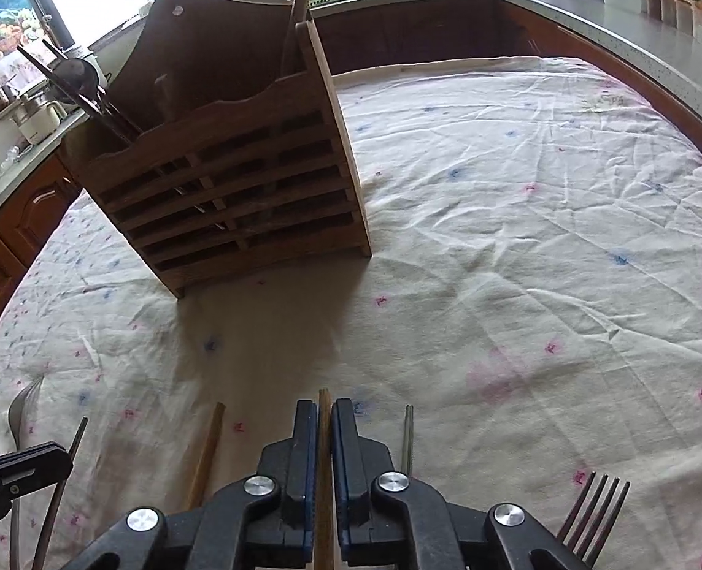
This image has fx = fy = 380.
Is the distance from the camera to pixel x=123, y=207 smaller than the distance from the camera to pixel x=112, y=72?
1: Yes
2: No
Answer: 1
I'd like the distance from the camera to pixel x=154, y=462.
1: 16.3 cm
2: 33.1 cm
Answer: 1
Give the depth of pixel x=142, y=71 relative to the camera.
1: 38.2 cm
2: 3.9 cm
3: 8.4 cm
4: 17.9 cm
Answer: 4
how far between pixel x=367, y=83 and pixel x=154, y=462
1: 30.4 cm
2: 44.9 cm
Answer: 2
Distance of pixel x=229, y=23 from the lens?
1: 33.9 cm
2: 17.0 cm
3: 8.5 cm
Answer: 2
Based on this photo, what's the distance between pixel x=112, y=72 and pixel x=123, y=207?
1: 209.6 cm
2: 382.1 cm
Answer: 1
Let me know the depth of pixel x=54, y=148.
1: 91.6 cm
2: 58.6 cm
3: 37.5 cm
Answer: 1
